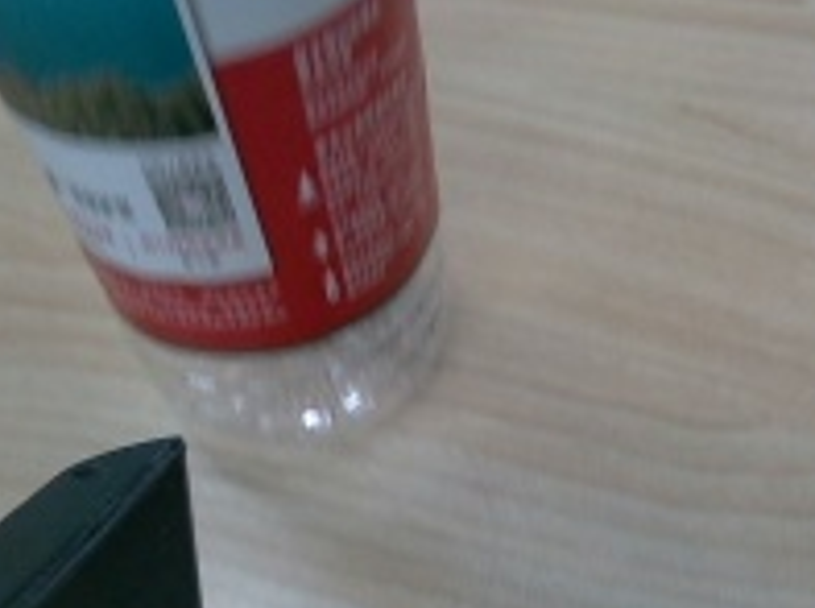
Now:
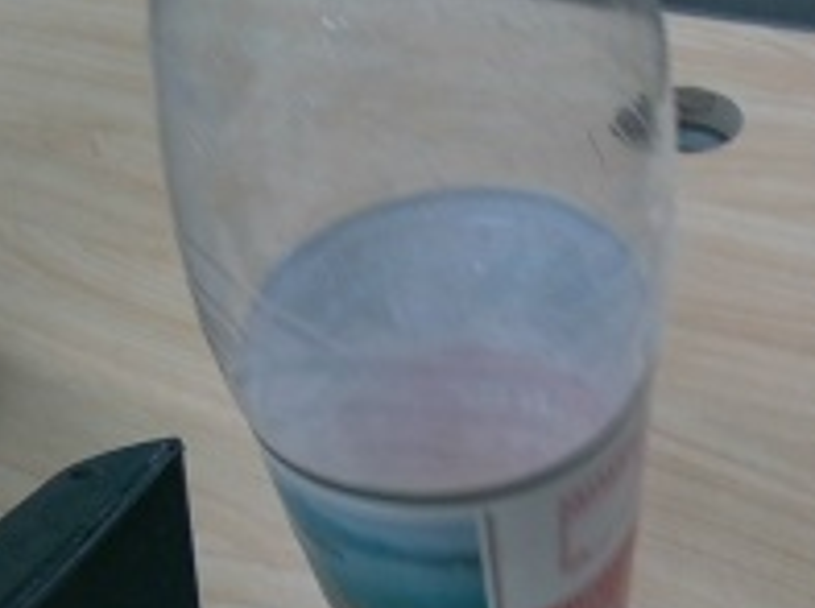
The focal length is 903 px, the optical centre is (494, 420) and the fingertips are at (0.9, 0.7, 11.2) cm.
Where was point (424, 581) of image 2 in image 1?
out of view
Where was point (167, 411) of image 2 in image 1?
out of view
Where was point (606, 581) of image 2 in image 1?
[363, 33]
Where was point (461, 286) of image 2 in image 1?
out of view
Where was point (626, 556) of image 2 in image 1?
[399, 24]
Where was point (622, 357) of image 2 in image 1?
out of view
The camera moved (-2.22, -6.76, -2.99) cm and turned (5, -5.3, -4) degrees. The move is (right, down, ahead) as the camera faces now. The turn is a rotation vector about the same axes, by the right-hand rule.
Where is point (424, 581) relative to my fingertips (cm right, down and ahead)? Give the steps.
Match in image 1: out of view, so can't triangulate
Depth by eye ≈ 13.2 cm
Right of the camera = (x - centre x) * depth / focal length = (424 - 494) * 13.2 / 903 = -1.0 cm
Down from the camera = (y - centre y) * depth / focal length = (581 - 420) * 13.2 / 903 = 2.4 cm
Offset = (right, down, depth) - fingertips = (-1.0, 2.4, 13.2) - (0.9, 0.7, 11.2) = (-1.9, 1.7, 2.0) cm
If I closed now, would that point be between the fingertips? no
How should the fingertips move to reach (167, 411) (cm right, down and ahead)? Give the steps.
Match in image 1: out of view, so can't triangulate
Depth by eye ≈ 30.0 cm
Right of the camera = (x - centre x) * depth / focal length = (167 - 494) * 30.0 / 903 = -10.9 cm
Down from the camera = (y - centre y) * depth / focal length = (411 - 420) * 30.0 / 903 = -0.3 cm
Offset = (right, down, depth) - fingertips = (-10.9, -0.3, 30.0) - (0.9, 0.7, 11.2) = (-11.8, -1.0, 18.8) cm
If I closed now, would that point be between the fingertips? no
